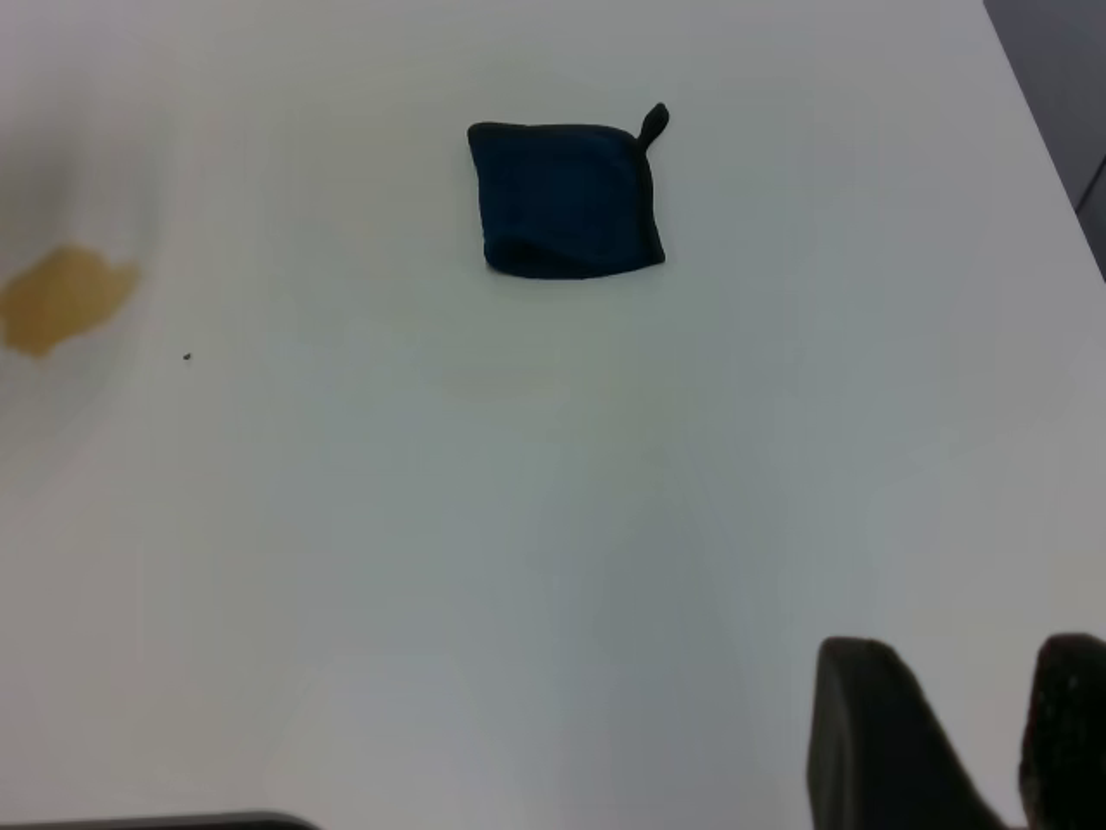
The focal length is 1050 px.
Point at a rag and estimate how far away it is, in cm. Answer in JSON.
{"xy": [569, 194], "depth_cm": 63.2}
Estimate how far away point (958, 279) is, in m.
0.610
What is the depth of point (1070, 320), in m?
0.594
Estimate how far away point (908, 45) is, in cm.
72.1
